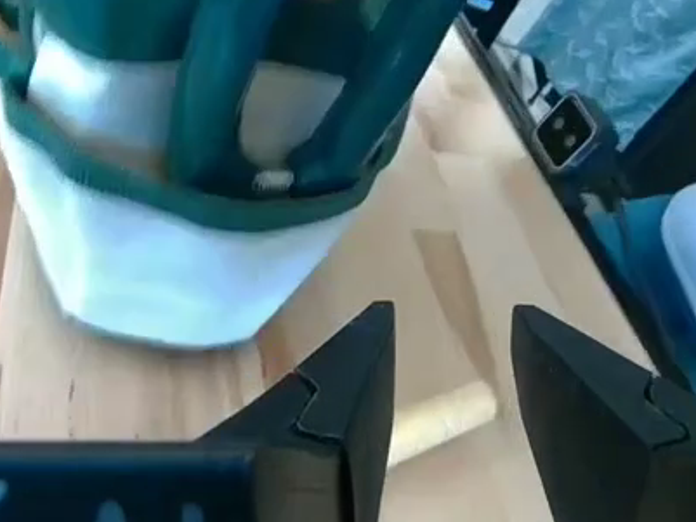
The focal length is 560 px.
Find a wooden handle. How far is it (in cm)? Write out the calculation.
Location: (434, 422)
Endpoints: (427, 401), (445, 441)
Size in pixels = sqrt((445 - 427)**2 + (441 - 401)**2) = 44 px
True size ~ 1.6 cm
Distance = focal length * true size / size in pixels = 560 * 1.6 / 44 = 20.4 cm
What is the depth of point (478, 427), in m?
0.247
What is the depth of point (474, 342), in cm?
27.9
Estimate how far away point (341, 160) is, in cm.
13.8
